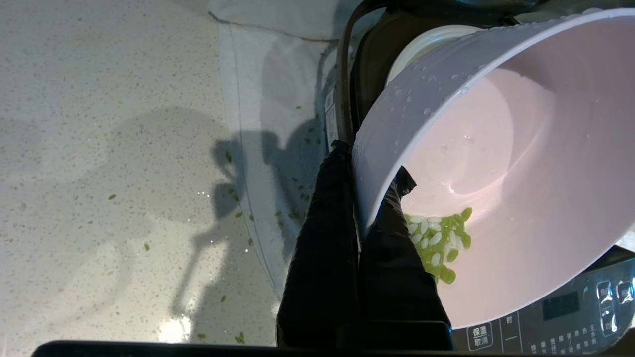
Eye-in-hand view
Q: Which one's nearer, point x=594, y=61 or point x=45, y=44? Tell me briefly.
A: Point x=594, y=61 is nearer the lens.
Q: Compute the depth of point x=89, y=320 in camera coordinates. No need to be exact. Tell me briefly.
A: Estimated at 32 centimetres.
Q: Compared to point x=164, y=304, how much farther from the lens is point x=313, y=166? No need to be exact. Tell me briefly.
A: Depth difference is 9 centimetres.
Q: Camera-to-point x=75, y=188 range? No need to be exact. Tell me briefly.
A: 34 centimetres or so.
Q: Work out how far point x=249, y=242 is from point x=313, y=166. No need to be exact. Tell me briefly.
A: Approximately 13 centimetres.
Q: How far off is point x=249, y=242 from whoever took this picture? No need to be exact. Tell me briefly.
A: Close to 39 centimetres.
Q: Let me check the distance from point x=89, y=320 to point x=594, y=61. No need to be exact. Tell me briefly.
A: The distance is about 43 centimetres.
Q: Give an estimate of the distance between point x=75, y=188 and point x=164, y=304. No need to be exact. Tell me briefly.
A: They're about 16 centimetres apart.
